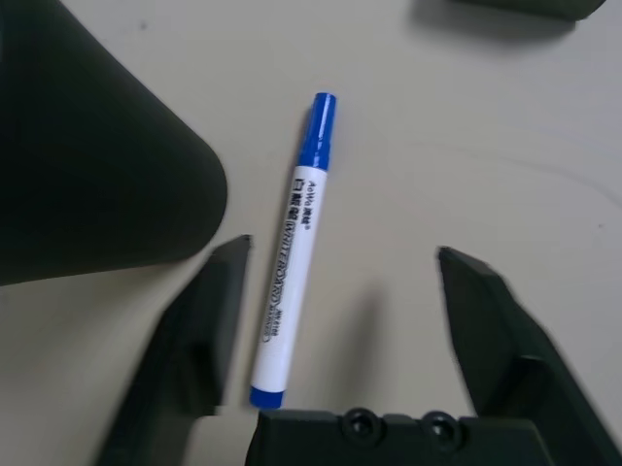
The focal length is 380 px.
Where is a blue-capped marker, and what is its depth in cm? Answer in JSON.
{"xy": [296, 244], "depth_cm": 15.5}
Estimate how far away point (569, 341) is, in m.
0.144
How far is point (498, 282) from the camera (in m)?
0.096
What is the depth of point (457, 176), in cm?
15.6
